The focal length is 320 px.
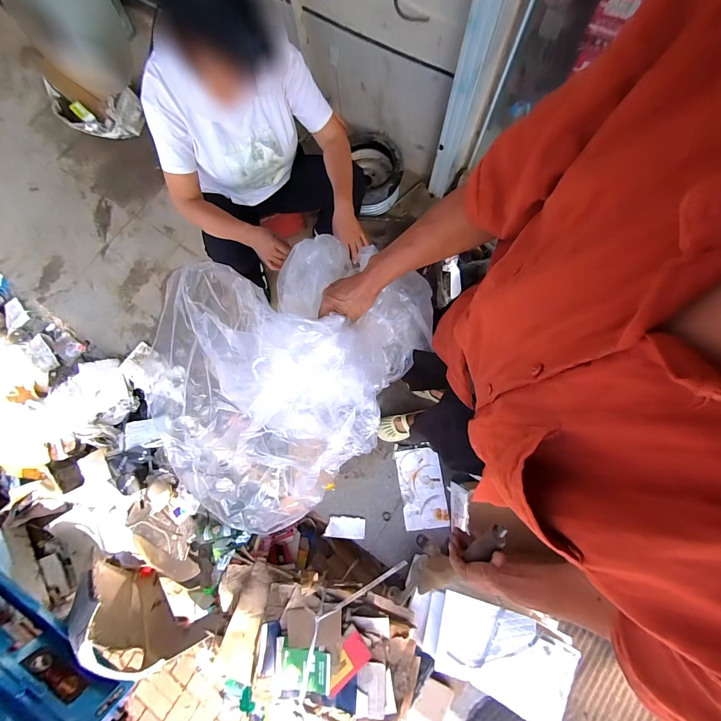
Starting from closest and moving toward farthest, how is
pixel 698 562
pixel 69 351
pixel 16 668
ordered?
pixel 698 562
pixel 16 668
pixel 69 351

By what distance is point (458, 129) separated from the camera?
1.21 meters

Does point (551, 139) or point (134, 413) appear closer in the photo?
point (551, 139)

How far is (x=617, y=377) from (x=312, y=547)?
4.163 ft

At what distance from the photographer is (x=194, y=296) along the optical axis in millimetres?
507

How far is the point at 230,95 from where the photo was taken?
2.771 feet

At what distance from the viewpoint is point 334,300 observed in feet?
1.59

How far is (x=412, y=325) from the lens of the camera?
0.55 meters

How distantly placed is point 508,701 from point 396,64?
2.10 metres

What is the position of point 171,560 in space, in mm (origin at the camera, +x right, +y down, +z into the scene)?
(-829, 880, 1392)

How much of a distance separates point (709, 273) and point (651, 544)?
0.12m

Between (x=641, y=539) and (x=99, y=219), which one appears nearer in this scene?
(x=641, y=539)

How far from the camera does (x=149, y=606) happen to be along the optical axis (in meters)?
1.33

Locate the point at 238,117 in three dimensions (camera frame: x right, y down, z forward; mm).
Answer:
(-343, -684, 891)

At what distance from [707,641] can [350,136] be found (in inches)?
69.46

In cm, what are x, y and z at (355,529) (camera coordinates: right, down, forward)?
(-1.9, 62.9, 117.9)

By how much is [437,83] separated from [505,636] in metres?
1.77

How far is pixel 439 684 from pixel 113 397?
159.3 cm

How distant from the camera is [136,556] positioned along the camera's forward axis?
144.5 centimetres

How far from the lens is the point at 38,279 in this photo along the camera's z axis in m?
1.46

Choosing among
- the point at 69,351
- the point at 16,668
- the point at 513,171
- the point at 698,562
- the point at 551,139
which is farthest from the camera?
the point at 69,351

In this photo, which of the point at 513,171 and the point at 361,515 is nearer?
the point at 513,171

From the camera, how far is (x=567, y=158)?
23.2 centimetres
